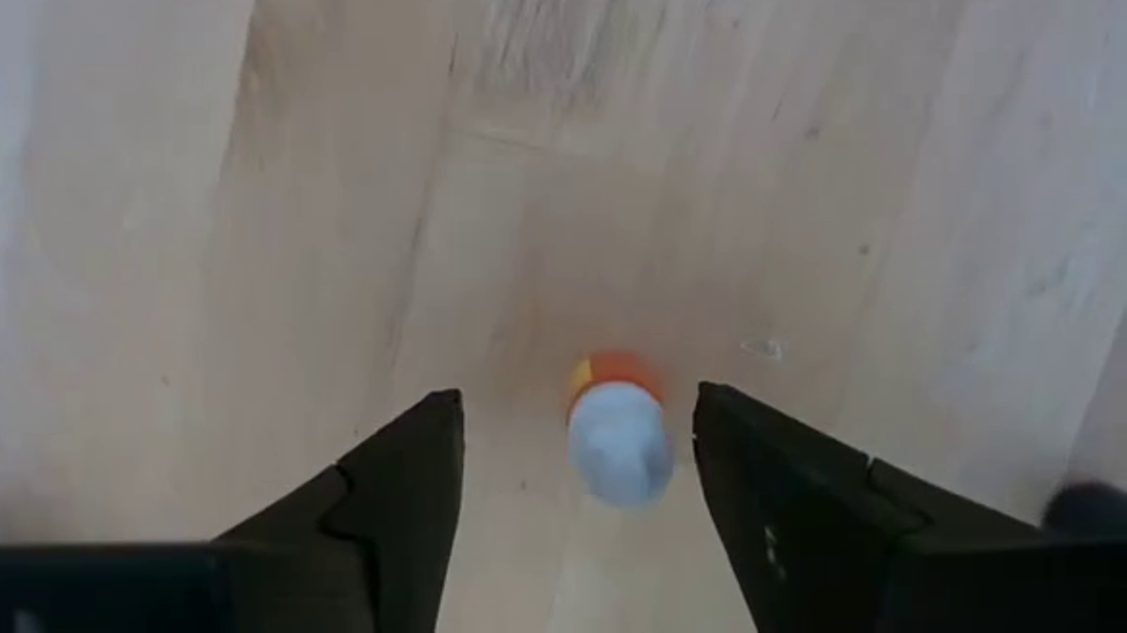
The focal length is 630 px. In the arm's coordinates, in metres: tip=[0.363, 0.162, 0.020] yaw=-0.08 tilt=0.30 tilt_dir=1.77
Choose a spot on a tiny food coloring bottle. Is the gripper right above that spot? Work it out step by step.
Tiny food coloring bottle: pixel (620, 435)
Going straight down, the gripper lands at: (574, 401)
Gap right in the image ~ 0.007 m
Gap up in the image ~ 0.000 m
Image right, in the arm's axes = (cos(yaw), sin(yaw)) = (cos(-0.08), sin(-0.08)) = (0.997, -0.080)
Image up, in the arm's axes = (-sin(yaw), cos(yaw)) = (0.080, 0.997)
Move = gap right * image right + gap up * image up = 0.007 * (0.997, -0.080) + 0.000 * (0.080, 0.997) = (0.007, -0.001) m
Target = tip + move = (0.363, 0.162) + (0.007, -0.001) = (0.370, 0.161) m
Distance to move = sqrt(0.007**2 + (-0.001)**2) = 0.007 m
Lined up (within 0.02 m)? 0.007 < 0.02, so yes
